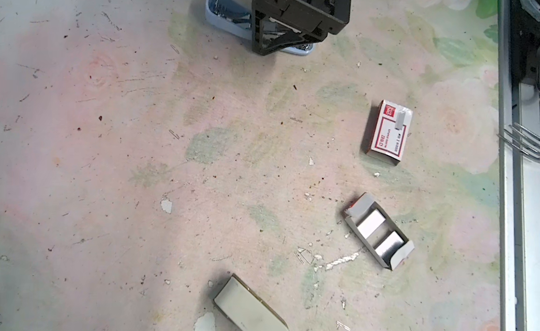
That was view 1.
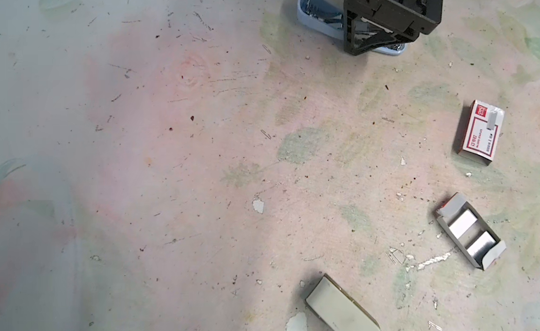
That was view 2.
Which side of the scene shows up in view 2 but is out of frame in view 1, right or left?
left
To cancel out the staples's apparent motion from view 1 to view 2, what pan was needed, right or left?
right
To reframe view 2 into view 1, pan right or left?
right
